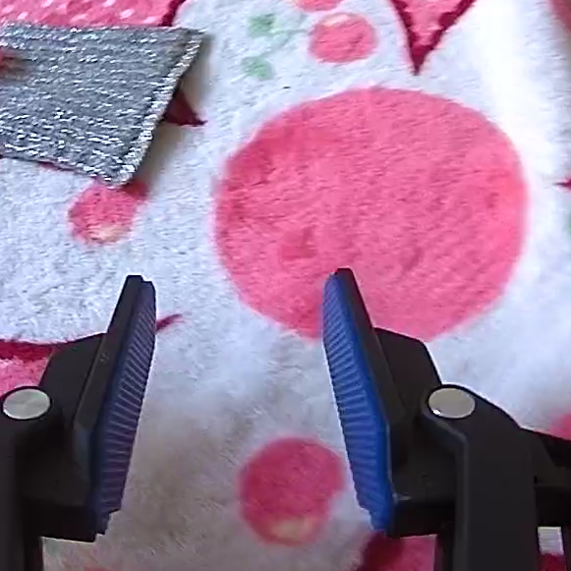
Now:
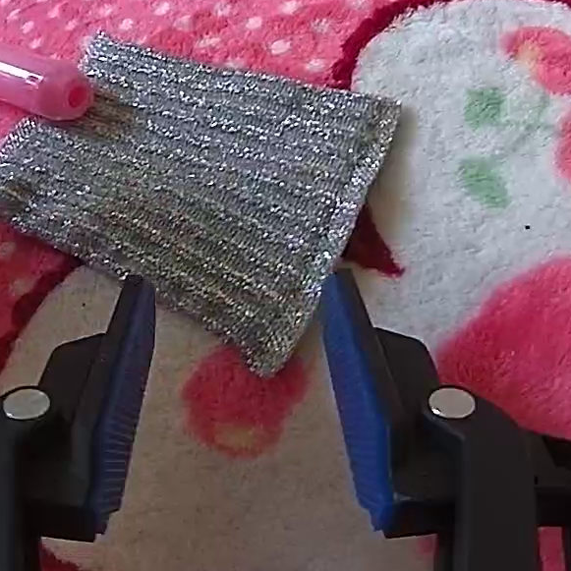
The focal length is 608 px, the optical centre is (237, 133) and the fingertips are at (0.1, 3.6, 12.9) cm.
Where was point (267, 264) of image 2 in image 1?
[116, 127]
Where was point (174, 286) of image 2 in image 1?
[58, 151]
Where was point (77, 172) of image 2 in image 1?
out of view
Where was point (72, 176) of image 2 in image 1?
out of view
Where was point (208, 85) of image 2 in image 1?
[78, 39]
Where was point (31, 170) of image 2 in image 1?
out of view
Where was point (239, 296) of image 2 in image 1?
[99, 148]
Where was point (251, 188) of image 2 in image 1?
[105, 89]
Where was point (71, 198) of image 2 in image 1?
out of view
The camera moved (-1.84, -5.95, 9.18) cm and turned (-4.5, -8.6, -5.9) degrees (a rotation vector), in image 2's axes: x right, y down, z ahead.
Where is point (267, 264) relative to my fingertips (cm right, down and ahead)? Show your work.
Same point in image 1: (116, 127)
Lens distortion: small
Corrected for the turn = (116, 127) rotated by (4.5, 8.6, 5.9) degrees = (212, 72)
Parallax in y = 72 − 264 = -192 px
Pixels from centre = 72 − 133 = -61 px
Depth = (focal length × move down − pixels from centre × move ahead) ÷ parallax = (608 × (-5.95) − (-61) × 9.18) ÷ (-192) = (-3617.6 − (-559.98)) ÷ (-192) = -3057.62 ÷ (-192) = 15.9 cm
Right of the camera = (x − centre x) × depth ÷ focal length = (267 − 237) × 15.9 ÷ 608 = 0.8 cm
Down from the camera = (y − centre y) × depth ÷ focal length = (264 − 133) × 15.9 ÷ 608 = 3.4 cm
From the fingertips = (right, down, depth) − fingertips = (0.8, 3.4, 15.9) − (0.1, 3.6, 12.9) = (0.7, -0.2, 3.0) cm
Would closing now pinch that exact spot? no
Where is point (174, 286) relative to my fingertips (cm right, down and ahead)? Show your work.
Same point in image 1: (58, 151)
Lens distortion: small
Corrected for the turn = (58, 151) rotated by (4.5, 8.6, 5.9) degrees = (155, 90)
Parallax in y = 90 − 286 = -196 px
Pixels from centre = 90 − 133 = -43 px
Depth = (focal length × move down − pixels from centre × move ahead) ÷ parallax = (608 × (-5.95) − (-43) × 9.18) ÷ (-196) = (-3617.6 − (-394.74)) ÷ (-196) = -3222.86 ÷ (-196) = 16.4 cm
Right of the camera = (x − centre x) × depth ÷ focal length = (174 − 237) × 16.4 ÷ 608 = -1.7 cm
Down from the camera = (y − centre y) × depth ÷ focal length = (286 − 133) × 16.4 ÷ 608 = 4.1 cm
From the fingertips = (right, down, depth) − fingertips = (-1.7, 4.1, 16.4) − (0.1, 3.6, 12.9) = (-1.8, 0.5, 3.5) cm
Would closing now pinch that exact spot? no
